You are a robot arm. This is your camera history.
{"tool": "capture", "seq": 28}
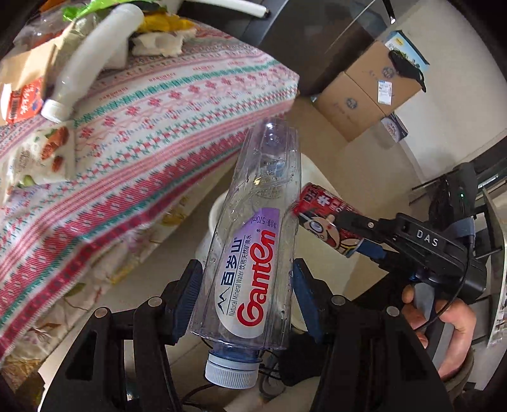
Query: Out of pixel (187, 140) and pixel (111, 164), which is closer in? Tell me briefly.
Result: It's pixel (111, 164).
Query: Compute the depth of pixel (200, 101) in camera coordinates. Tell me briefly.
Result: About 0.233 m.
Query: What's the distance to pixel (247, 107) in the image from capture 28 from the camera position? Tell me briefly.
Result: Looks like 0.260 m.
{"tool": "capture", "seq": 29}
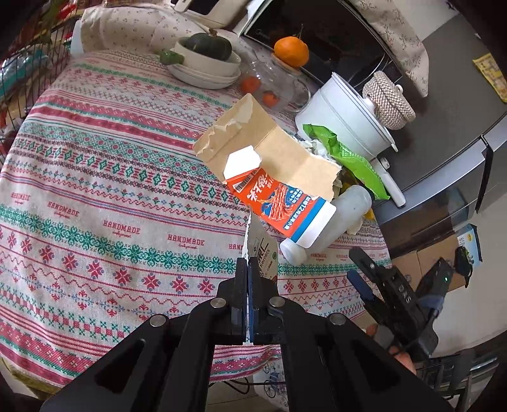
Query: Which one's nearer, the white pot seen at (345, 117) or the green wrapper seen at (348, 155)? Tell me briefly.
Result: The green wrapper is closer.
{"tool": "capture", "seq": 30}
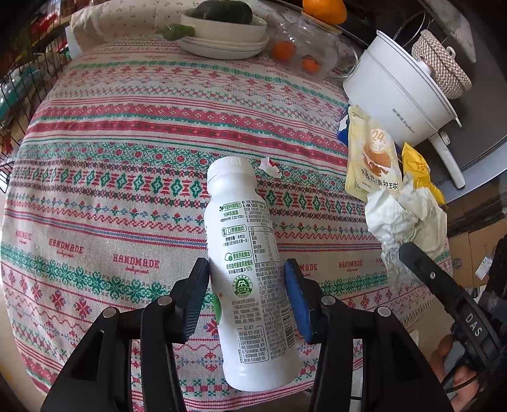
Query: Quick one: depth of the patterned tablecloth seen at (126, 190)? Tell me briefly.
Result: It's roughly 0.170 m from the lens.
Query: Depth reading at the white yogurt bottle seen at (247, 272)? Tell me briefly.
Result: About 0.102 m.
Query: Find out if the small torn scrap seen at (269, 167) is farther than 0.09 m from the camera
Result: yes
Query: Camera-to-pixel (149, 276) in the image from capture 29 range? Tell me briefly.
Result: 0.188 m from the camera.
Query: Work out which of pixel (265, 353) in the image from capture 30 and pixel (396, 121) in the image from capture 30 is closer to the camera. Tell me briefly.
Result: That would be pixel (265, 353) in the image from capture 30.
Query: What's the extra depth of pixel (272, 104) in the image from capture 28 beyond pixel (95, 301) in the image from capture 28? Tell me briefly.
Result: Just about 0.101 m.
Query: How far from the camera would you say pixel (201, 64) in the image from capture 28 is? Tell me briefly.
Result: I'd estimate 0.265 m.
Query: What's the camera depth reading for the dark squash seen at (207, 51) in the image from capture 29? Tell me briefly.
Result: Estimated at 0.328 m.
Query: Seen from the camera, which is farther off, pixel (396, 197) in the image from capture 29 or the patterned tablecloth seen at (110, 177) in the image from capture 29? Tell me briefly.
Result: pixel (396, 197) in the image from capture 29
